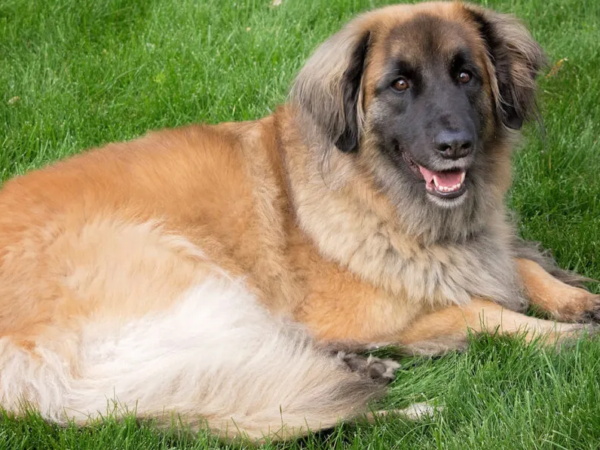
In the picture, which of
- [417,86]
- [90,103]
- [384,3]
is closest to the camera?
[417,86]

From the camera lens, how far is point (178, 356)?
117 inches

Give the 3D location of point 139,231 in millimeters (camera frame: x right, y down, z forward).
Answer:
(-691, 26, 3355)

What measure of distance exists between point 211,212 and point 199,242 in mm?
166

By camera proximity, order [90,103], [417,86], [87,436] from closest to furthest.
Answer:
1. [87,436]
2. [417,86]
3. [90,103]

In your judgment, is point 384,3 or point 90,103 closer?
point 90,103

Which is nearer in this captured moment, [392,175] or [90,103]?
[392,175]

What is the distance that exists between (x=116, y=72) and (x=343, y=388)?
3.24 m

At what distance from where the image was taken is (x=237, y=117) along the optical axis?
5.08 metres

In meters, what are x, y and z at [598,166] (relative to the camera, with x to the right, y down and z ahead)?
(1.75, -0.34, 4.65)

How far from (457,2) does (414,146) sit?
2.71ft

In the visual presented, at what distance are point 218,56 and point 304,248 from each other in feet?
7.50

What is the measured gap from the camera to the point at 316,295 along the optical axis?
3552mm

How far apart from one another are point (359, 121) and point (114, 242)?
119cm

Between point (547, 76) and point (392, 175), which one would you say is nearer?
point (392, 175)

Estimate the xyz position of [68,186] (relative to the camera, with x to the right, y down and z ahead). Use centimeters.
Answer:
(-102, -17, 340)

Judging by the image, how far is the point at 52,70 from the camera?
5.31 m

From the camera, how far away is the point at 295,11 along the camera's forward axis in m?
5.89

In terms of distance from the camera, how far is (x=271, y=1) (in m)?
6.06

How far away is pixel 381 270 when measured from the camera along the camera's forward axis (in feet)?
11.5

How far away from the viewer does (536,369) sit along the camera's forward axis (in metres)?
3.05

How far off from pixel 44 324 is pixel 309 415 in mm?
1065

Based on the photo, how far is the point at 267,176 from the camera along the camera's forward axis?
3716mm
